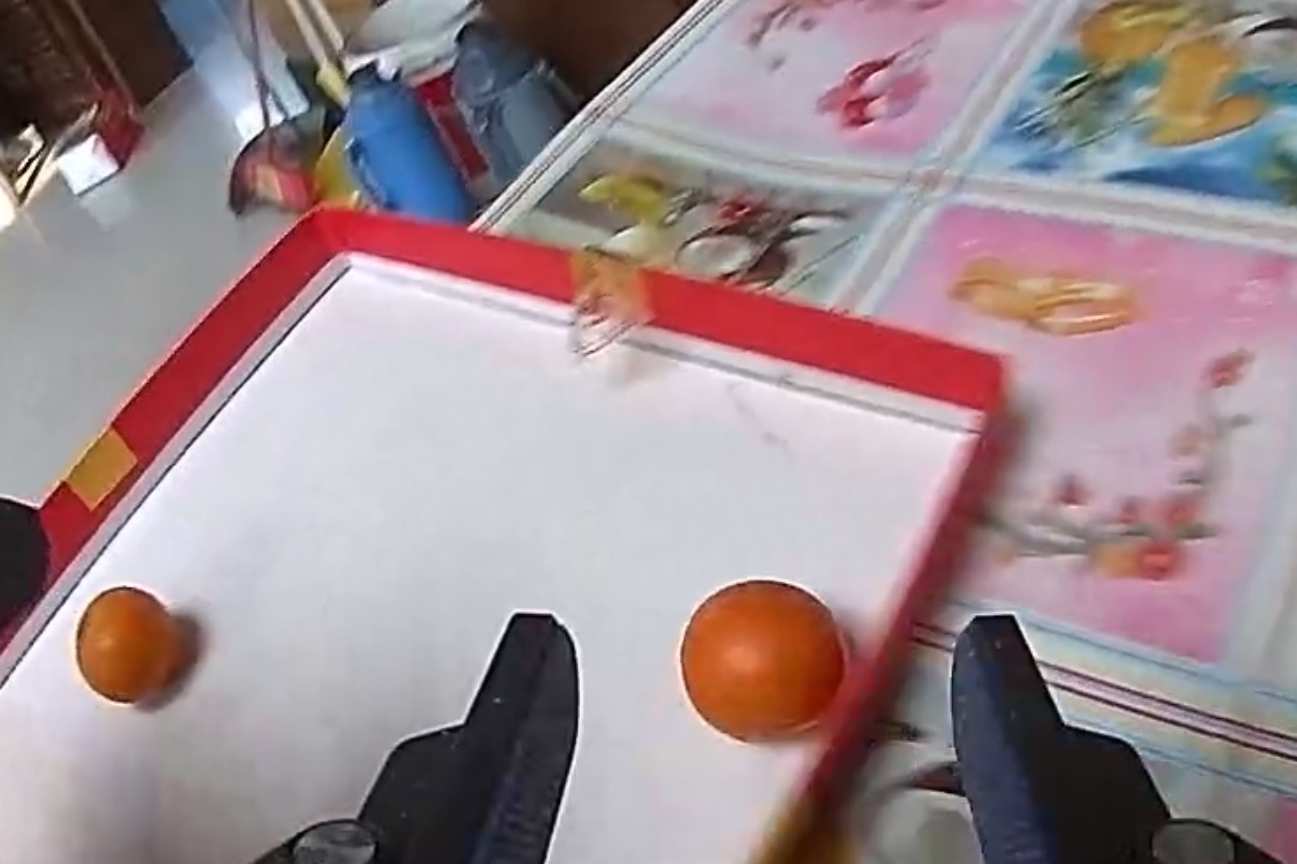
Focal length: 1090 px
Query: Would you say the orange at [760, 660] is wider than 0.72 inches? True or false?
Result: true
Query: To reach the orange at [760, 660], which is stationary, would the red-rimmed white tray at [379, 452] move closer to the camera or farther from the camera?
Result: closer
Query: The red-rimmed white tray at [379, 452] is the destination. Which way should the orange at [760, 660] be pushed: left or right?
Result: left
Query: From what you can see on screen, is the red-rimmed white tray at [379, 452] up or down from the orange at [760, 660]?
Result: up
